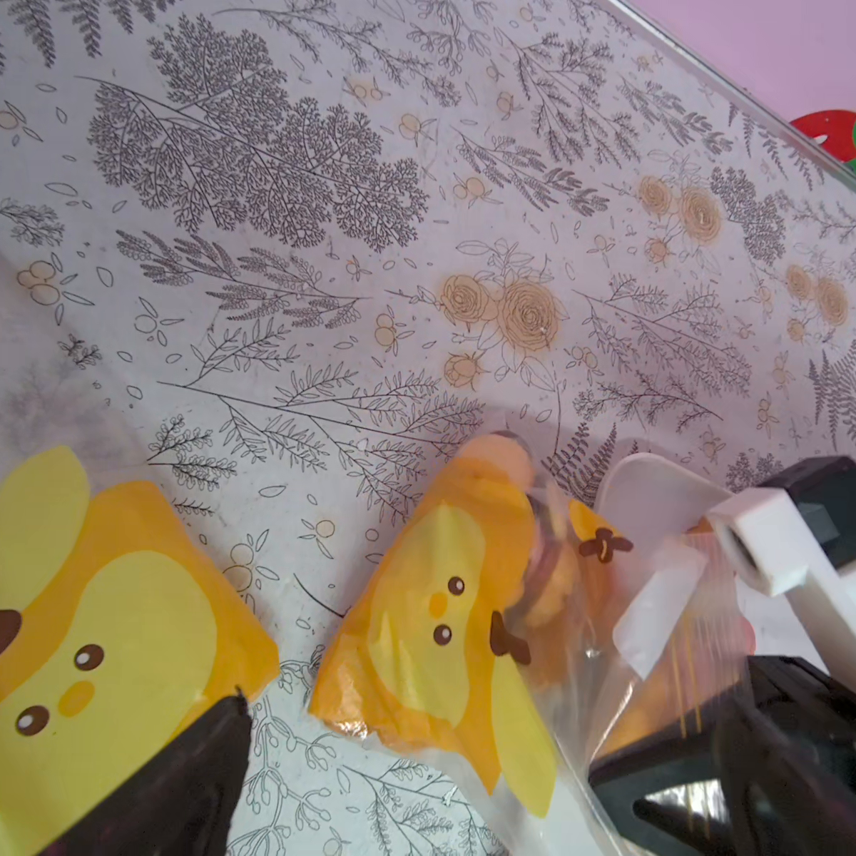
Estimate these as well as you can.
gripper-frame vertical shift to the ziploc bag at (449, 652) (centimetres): 6 down
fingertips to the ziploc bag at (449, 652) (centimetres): 10
